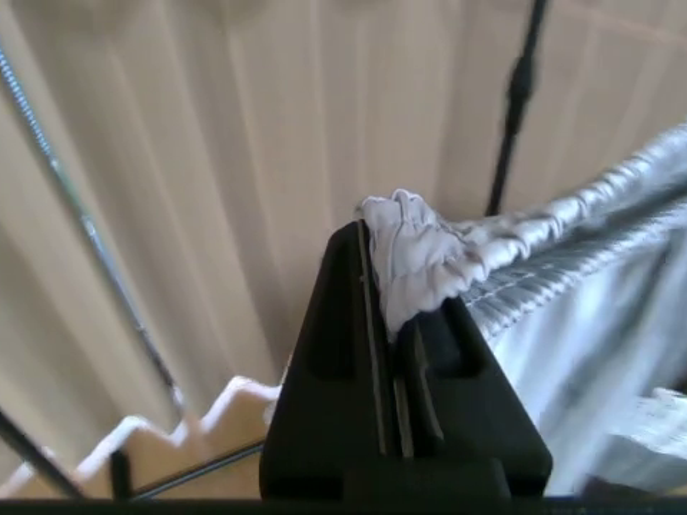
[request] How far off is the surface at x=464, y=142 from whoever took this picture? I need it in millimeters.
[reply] Estimated at 946 mm.
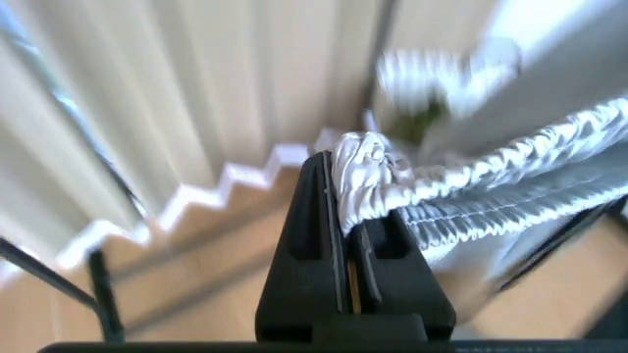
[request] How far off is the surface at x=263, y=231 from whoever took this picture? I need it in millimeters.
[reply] Estimated at 1039 mm.
